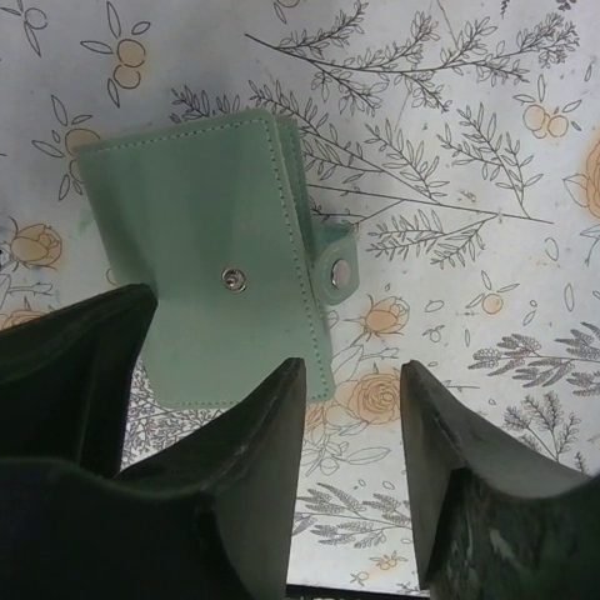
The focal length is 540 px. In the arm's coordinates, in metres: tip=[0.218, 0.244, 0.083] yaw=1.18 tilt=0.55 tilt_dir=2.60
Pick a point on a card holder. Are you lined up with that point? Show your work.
Card holder: pixel (196, 194)
Spot straight below the gripper: (337, 288)
Gap right in the picture ≈ -0.046 m
Gap up in the picture ≈ 0.044 m
Picture right, in the arm's axes = (cos(yaw), sin(yaw)) = (cos(1.18), sin(1.18)) = (0.381, 0.925)
Picture up, in the arm's axes = (-sin(yaw), cos(yaw)) = (-0.925, 0.381)
Move = gap right * picture right + gap up * picture up = -0.046 * (0.381, 0.925) + 0.044 * (-0.925, 0.381) = (-0.058, -0.026) m
Goal = tip + move = (0.218, 0.244) + (-0.058, -0.026) = (0.160, 0.218) m
Distance to move = sqrt((-0.058)^2 + (-0.026)^2) = 0.064 m
Lined up (within 0.02 m)? 0.064 >= 0.02, so no
